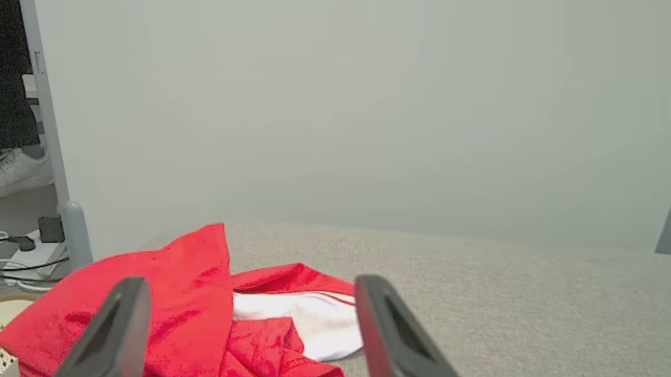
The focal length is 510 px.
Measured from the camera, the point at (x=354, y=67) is 780 millimetres away.
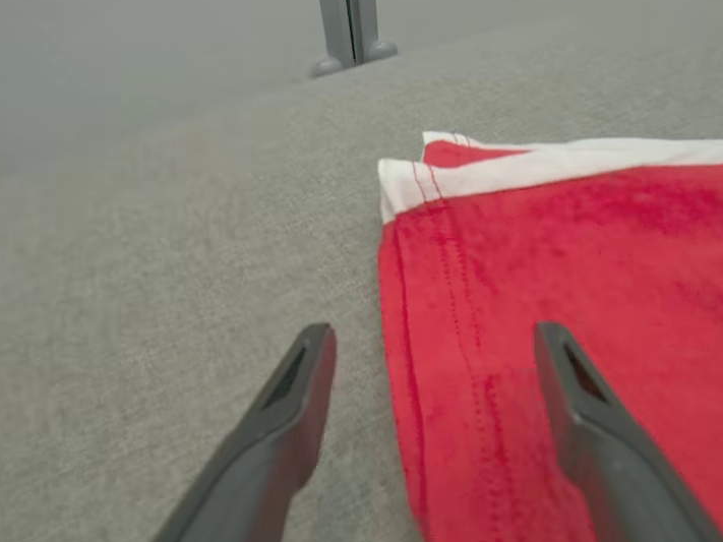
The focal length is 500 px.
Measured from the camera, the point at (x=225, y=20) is 514 millimetres away.
